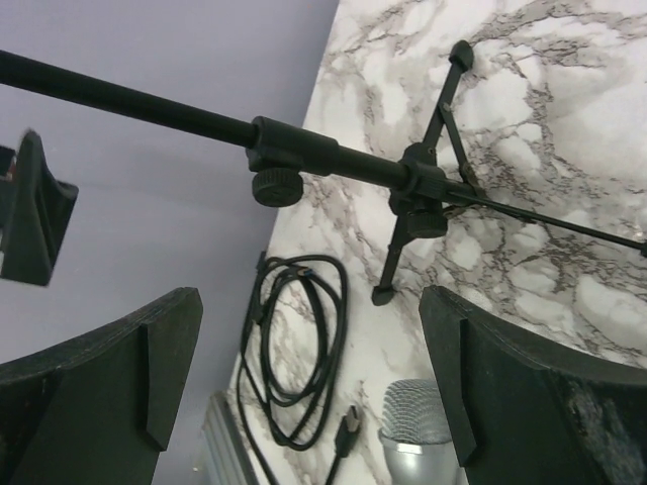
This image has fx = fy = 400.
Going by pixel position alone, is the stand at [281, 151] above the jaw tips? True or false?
True.
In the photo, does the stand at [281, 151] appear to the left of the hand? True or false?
True.
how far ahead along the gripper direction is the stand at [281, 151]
Approx. 58 mm.
